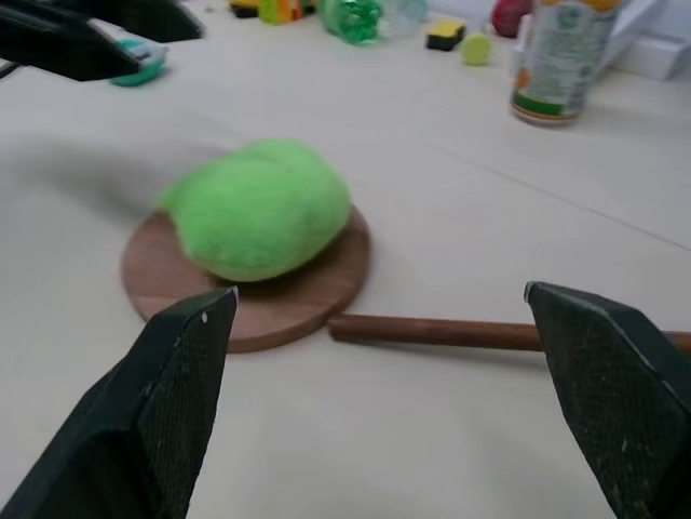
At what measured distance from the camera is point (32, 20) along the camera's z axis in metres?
0.180

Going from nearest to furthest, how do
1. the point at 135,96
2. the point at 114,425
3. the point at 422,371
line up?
the point at 114,425 < the point at 422,371 < the point at 135,96

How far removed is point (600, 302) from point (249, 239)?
0.152m

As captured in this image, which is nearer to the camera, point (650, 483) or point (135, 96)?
point (650, 483)

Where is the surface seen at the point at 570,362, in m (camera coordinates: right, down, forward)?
(0.045, 0.021, 0.083)

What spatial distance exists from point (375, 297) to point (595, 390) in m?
0.168

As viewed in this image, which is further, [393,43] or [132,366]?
[393,43]

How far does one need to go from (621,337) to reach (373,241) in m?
0.210

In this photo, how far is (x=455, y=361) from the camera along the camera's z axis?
0.691 ft

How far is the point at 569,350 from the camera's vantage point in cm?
8.4

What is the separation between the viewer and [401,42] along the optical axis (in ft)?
1.862

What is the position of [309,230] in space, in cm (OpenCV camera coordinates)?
(-1.7, -1.4, 21.3)

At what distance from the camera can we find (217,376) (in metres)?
0.087

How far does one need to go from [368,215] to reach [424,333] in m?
0.111

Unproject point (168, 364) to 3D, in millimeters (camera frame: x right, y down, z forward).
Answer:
(-26, 16, 64)

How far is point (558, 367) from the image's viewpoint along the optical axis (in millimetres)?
88

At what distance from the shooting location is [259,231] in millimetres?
200

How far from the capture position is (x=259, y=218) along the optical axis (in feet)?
0.656

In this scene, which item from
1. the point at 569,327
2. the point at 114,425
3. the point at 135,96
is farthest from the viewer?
the point at 135,96

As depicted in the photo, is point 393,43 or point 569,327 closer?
point 569,327

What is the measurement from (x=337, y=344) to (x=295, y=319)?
2.5 cm

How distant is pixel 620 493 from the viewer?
67 mm

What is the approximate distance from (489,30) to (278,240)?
56.2 centimetres
